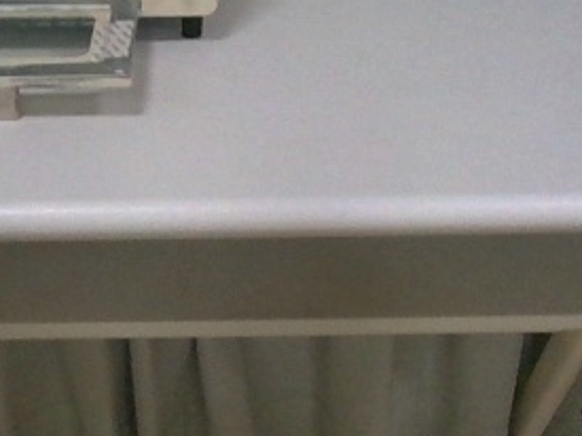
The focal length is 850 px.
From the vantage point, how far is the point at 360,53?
76.2 centimetres

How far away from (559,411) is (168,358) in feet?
1.668

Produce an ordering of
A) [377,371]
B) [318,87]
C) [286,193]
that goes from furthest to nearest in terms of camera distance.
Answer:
[377,371] > [318,87] > [286,193]

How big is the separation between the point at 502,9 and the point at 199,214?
507 millimetres

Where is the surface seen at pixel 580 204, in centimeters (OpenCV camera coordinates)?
(17.4, -0.9, 55.2)

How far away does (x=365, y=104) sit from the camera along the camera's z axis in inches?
25.88

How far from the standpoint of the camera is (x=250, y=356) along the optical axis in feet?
3.517

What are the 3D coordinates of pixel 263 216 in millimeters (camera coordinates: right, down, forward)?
(-17, -1, 508)

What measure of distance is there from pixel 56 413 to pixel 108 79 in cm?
66.3

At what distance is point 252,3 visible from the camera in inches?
33.03

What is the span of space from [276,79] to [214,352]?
1.479 ft

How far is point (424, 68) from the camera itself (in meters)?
0.749

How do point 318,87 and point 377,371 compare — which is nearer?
point 318,87

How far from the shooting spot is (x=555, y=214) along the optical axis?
54.7 centimetres

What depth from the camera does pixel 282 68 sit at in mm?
711

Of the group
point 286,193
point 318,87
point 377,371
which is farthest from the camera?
point 377,371

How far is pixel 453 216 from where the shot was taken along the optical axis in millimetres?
531

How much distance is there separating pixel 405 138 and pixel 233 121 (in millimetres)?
120

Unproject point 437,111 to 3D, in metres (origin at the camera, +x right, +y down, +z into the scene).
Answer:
(0.108, -0.081, 0.664)

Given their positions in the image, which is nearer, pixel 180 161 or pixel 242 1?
pixel 180 161

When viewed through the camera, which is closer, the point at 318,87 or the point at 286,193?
the point at 286,193

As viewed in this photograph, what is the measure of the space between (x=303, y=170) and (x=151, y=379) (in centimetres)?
56.4

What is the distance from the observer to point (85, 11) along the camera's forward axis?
0.622 meters
